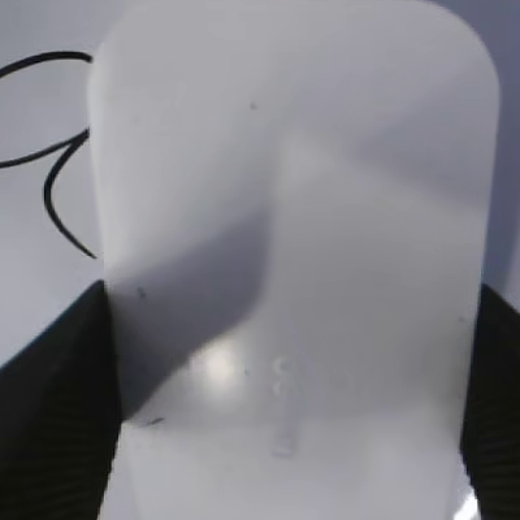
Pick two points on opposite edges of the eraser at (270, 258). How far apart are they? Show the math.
True size ≈ 6.3 cm
Edge pixels: (103, 258), (481, 258)
Size in pixels = 481 − 103 = 378 px
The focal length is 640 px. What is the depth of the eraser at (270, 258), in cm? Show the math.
Depth = focal length × true size / size in pixels = 640 × 6.3 / 378 = 10.7 cm
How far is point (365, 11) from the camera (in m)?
0.10
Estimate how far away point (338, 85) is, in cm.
9.8
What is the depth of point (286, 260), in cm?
10.6
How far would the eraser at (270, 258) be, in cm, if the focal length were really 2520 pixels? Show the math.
Depth = focal length × true size / size in pixels = 2520 × 6.3 / 378 = 42.0 cm
